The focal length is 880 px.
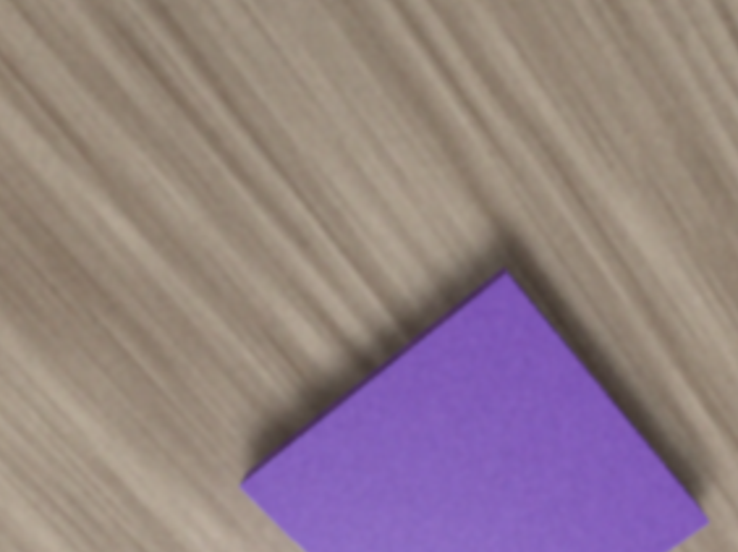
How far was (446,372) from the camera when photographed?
174mm

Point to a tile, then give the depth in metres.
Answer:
(474, 490), 0.179 metres

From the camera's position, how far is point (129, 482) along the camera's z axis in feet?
0.629

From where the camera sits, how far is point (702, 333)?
17.5cm

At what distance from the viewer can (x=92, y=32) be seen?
0.563 ft

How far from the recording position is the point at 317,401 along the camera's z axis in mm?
185

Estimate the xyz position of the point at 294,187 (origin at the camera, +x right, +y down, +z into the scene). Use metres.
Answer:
(-0.014, -0.017, 0.175)

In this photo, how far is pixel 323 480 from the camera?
0.181 metres

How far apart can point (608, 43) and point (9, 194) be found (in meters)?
0.117

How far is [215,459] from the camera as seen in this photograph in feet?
0.621

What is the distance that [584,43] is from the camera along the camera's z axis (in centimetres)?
16.5

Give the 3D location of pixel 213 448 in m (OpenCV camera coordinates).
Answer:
(-0.033, 0.037, 0.189)
